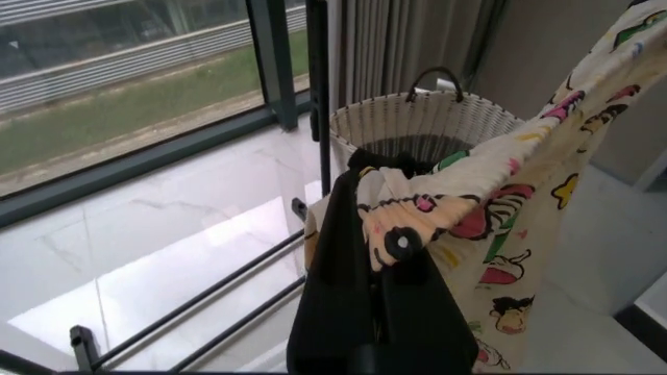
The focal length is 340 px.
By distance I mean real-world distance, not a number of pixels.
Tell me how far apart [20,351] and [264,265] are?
66.9 centimetres

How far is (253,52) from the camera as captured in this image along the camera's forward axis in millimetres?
1374

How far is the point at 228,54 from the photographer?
52.00 inches

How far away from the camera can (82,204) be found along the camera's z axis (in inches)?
48.18

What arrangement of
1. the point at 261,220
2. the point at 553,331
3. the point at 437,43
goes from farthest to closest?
the point at 437,43, the point at 261,220, the point at 553,331

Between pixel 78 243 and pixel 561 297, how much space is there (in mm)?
1540

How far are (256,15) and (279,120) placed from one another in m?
0.425

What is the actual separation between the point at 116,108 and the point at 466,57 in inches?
60.49

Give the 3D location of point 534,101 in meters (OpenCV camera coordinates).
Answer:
(0.907, -0.395, 1.492)

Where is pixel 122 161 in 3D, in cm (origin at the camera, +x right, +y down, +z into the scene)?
(-79.7, -10.9, 129.4)

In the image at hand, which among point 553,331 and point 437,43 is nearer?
point 553,331

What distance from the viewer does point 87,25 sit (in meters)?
1.032

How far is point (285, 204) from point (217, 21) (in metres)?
0.716

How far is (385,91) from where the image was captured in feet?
4.863

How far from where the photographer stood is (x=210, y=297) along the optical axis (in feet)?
3.279

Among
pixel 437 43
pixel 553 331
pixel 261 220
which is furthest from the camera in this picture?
pixel 437 43

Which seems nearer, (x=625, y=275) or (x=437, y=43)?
(x=625, y=275)

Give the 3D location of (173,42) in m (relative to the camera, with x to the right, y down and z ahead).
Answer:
(-0.553, -0.525, 1.189)

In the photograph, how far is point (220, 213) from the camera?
120.6cm

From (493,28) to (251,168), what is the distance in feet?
4.177

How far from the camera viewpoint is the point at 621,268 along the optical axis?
1067mm

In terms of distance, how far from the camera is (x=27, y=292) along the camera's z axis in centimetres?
101.0

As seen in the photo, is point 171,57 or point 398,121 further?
point 171,57
